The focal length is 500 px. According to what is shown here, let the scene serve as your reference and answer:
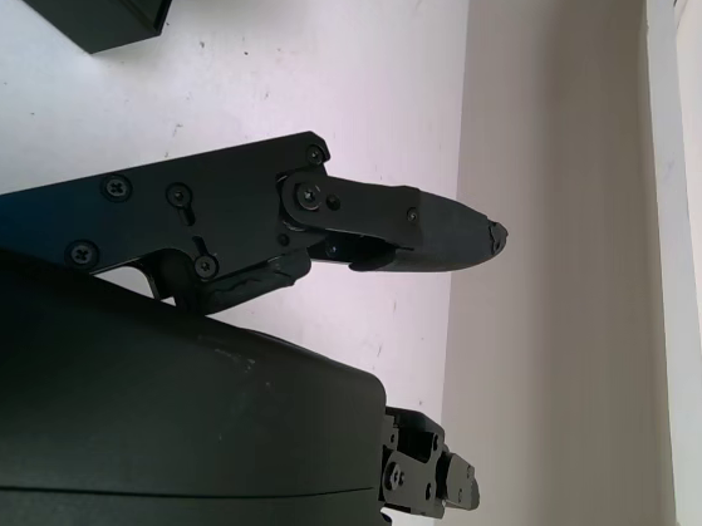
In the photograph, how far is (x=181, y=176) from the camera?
7.7cm

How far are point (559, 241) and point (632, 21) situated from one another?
32.4 cm

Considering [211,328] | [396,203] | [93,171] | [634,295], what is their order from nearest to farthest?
1. [211,328]
2. [396,203]
3. [93,171]
4. [634,295]

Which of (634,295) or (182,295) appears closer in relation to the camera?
(182,295)

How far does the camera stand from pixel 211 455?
0.217 feet

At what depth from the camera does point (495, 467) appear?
2.116 ft

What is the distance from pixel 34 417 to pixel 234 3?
24.2 cm

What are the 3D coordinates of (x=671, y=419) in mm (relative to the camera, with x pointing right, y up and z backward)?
(305, -150, -472)

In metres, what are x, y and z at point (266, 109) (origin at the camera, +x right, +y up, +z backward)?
(-0.046, 0.083, -0.266)

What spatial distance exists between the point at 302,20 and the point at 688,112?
596 millimetres

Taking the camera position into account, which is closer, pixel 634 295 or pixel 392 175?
pixel 392 175

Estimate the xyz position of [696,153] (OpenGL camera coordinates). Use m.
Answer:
(0.448, 0.142, -0.636)

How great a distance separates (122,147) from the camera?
192mm

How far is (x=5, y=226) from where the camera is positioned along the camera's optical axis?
6.3 cm

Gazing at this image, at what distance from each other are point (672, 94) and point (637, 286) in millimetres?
228

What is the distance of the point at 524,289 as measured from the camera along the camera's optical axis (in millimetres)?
667

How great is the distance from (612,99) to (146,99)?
2.160 ft

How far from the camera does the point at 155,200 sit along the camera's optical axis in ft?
0.24

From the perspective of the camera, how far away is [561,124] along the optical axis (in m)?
0.68

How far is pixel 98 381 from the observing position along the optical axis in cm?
5.6

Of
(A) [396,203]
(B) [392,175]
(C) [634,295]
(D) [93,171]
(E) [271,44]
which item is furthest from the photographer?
(C) [634,295]

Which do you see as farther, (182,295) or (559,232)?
(559,232)

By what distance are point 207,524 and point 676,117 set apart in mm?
623
